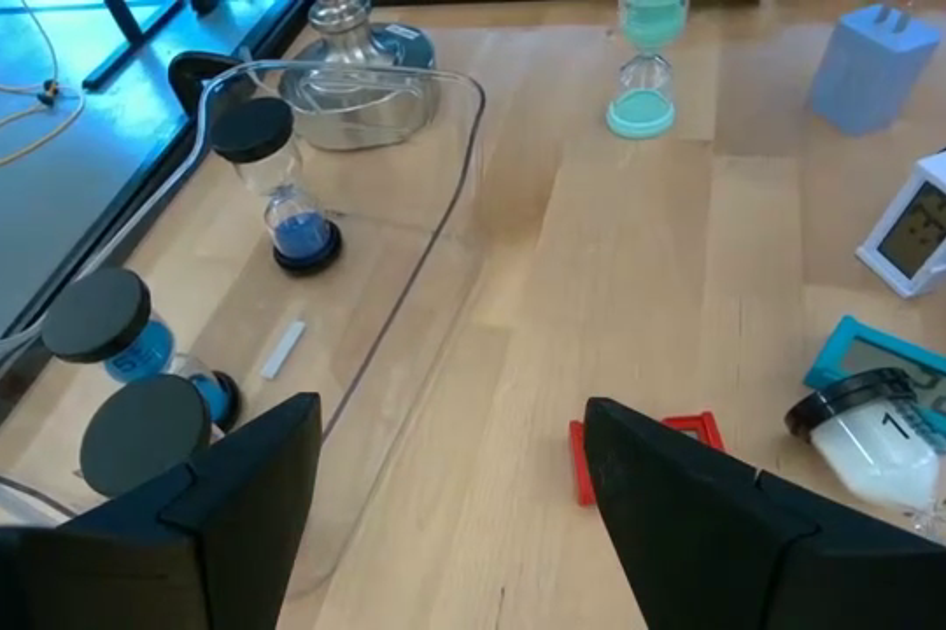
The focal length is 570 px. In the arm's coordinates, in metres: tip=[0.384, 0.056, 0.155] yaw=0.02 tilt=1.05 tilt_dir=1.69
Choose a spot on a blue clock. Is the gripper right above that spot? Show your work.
Blue clock: at (861, 349)
Going straight down, the gripper lands at: (492, 614)
Error right in the picture ≈ 0.177 m
Error up in the picture ≈ 0.098 m
Picture right, in the arm's axes = (cos(yaw), sin(yaw)) = (cos(0.02), sin(0.02)) = (1.000, 0.020)
Picture up, in the arm's axes = (-sin(yaw), cos(yaw)) = (-0.020, 1.000)
Move = error right · picture right + error up · picture up = 0.177 · (1.000, 0.020) + 0.098 · (-0.020, 1.000) = (0.175, 0.102) m
Goal = tip + move = (0.384, 0.056) + (0.175, 0.102) = (0.559, 0.158) m
Length of the move = √(0.175² + 0.102²) = 0.203 m
Lined up (within 0.02 m)? 0.203 ≥ 0.02, so no
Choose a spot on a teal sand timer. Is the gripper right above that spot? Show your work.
Teal sand timer: at (643, 111)
Going straight down, the gripper lands at: (492, 614)
Error right in the picture ≈ 0.132 m
Error up in the picture ≈ 0.294 m
Picture right, in the arm's axes = (cos(yaw), sin(yaw)) = (cos(0.02), sin(0.02)) = (1.000, 0.020)
Picture up, in the arm's axes = (-sin(yaw), cos(yaw)) = (-0.020, 1.000)
Move = error right · picture right + error up · picture up = 0.132 · (1.000, 0.020) + 0.294 · (-0.020, 1.000) = (0.126, 0.297) m
Goal = tip + move = (0.384, 0.056) + (0.126, 0.297) = (0.510, 0.353) m
Length of the move = √(0.126² + 0.297²) = 0.323 m
Lined up (within 0.02 m)? 0.323 ≥ 0.02, so no
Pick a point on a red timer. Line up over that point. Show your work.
Red timer: at (701, 420)
Going straight down, the gripper lands at: (492, 614)
Error right in the picture ≈ 0.100 m
Error up in the picture ≈ 0.071 m
Picture right, in the arm's axes = (cos(yaw), sin(yaw)) = (cos(0.02), sin(0.02)) = (1.000, 0.020)
Picture up, in the arm's axes = (-sin(yaw), cos(yaw)) = (-0.020, 1.000)
Move = error right · picture right + error up · picture up = 0.100 · (1.000, 0.020) + 0.071 · (-0.020, 1.000) = (0.099, 0.073) m
Goal = tip + move = (0.384, 0.056) + (0.099, 0.073) = (0.483, 0.129) m
Length of the move = √(0.099² + 0.073²) = 0.123 m
Lined up before the move (within 0.02 m)? 0.123 ≥ 0.02, so no
